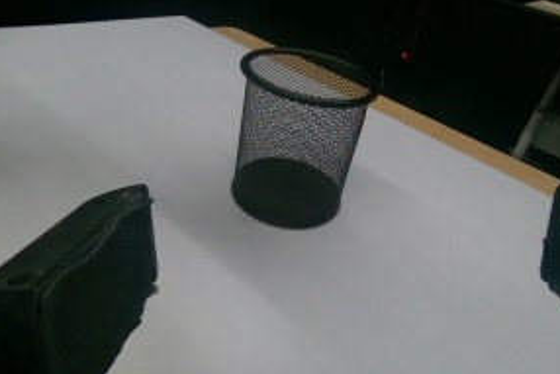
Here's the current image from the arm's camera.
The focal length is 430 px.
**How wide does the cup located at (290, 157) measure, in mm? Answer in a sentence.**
The cup located at (290, 157) measures 75 mm across.

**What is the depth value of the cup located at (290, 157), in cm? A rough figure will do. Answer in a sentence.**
The estimated depth of the cup located at (290, 157) from the camera is 27 cm.

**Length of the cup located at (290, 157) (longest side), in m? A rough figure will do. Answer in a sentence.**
Tip to tip, the cup located at (290, 157) measures about 0.13 m.

